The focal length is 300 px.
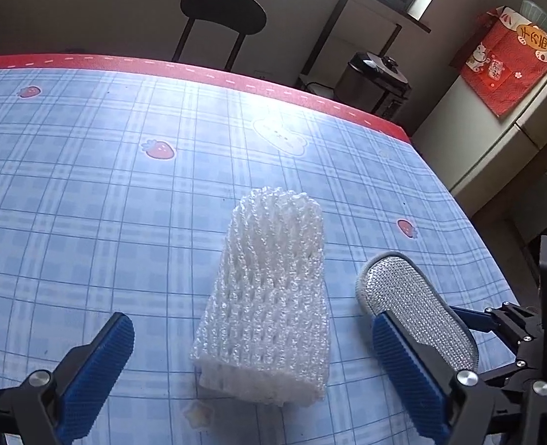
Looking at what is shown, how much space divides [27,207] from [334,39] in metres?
1.35

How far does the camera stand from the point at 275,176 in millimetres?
282

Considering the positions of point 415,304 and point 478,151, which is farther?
point 478,151

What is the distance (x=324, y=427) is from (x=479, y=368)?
8.01 inches

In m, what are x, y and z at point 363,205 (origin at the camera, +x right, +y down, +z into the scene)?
(0.095, -0.018, 0.310)

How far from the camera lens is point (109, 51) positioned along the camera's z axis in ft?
2.92

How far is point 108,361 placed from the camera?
0.08 meters

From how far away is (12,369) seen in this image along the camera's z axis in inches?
4.22

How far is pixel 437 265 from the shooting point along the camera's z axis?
0.30 m

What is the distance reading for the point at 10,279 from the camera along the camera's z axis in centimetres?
13.5

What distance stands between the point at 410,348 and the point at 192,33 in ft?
4.01

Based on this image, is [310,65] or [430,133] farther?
[430,133]

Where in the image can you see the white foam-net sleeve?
[266,306]

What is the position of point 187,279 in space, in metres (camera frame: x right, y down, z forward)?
(-0.056, 0.037, 0.190)

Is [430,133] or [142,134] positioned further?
[430,133]

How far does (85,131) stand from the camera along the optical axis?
22.5 cm

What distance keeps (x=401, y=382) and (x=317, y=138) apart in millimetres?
309

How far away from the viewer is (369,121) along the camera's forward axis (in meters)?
0.45
